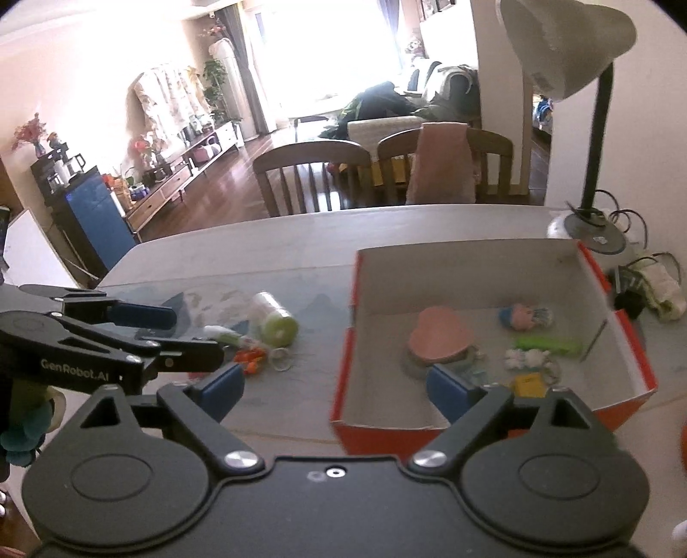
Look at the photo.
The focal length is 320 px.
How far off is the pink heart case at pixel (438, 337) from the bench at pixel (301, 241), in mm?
340 millimetres

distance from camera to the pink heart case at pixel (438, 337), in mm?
320 millimetres

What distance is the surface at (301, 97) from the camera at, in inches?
159 inches

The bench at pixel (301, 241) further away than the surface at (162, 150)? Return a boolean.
False

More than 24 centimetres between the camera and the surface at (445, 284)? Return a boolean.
True

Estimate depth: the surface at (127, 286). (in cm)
61 centimetres

